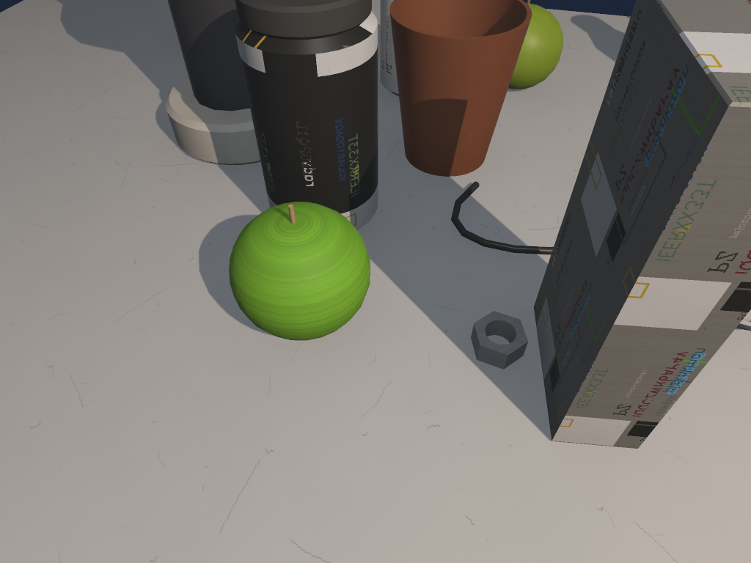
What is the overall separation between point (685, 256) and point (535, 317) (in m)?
0.145

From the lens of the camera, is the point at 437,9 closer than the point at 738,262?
No

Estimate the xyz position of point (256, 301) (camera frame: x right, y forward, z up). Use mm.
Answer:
(-58, 255, -10)

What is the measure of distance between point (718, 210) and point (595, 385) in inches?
3.66

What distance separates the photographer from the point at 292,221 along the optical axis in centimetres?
25.7

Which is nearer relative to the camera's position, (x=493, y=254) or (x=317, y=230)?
(x=317, y=230)

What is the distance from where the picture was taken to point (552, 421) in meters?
0.254

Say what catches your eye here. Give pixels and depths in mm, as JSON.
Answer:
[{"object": "cup", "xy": [454, 76], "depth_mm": 329}]

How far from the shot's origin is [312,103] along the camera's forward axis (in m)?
0.273

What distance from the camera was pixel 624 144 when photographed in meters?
0.188

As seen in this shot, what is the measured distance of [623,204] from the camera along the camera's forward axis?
0.607 feet

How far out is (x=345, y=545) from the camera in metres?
0.223

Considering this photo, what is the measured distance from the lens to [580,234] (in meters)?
0.231

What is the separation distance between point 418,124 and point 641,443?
242 mm

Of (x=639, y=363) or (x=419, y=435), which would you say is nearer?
(x=639, y=363)

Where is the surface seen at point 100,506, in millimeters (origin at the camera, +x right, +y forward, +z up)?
(-122, 235, -100)

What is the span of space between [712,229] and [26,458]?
0.296 m

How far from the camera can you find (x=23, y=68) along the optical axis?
0.521m
